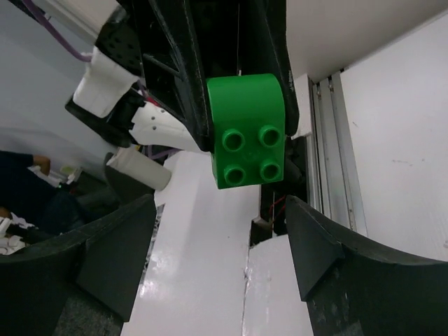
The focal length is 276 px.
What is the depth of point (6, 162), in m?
1.876
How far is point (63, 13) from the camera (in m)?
0.571
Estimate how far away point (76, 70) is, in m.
2.533
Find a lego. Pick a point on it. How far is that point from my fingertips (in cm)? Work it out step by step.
Where the fingertips would meet: at (219, 201), depth ≈ 14.9 cm
Lego: at (246, 131), depth ≈ 11.4 cm
Ahead = object depth − fingertip depth = 11.4 − 14.9 = -3.5 cm
Right of the fingertips ≈ 1.3 cm
Down from the fingertips ≈ -3.3 cm
Distance = √(ahead² + right² + down²) = √((-3.5)² + 1.3² + (-3.3)²) = 5.0 cm
